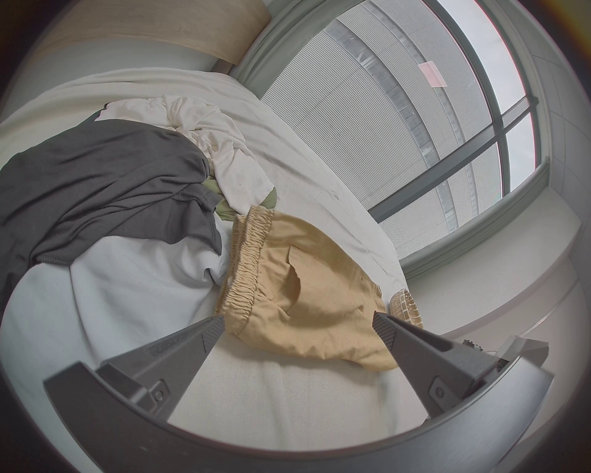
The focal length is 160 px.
**Between the spot at [393, 174] and the spot at [253, 116], which is at greater depth?**
spot at [393, 174]

**What's the range from the camera to the spot at [295, 161]? Report lengths in cm. Leave out the unit.**
57.0

**Estimate the true distance between the spot at [295, 161] and the spot at [232, 358]. Report lengths in cm. Leave out the unit.**
60.4

**In the actual world, the spot at [251, 234] is how far from the spot at [393, 174]? Report lengths in cm. Leave out the unit.**
142.8

**the depth at the spot at [251, 234]? Report lengths in cm. Leave out the unit.**
19.2

**From where this photo was taken, how far away is the spot at [188, 182]? Report lengths in cm. Leave out the unit.**
16.5

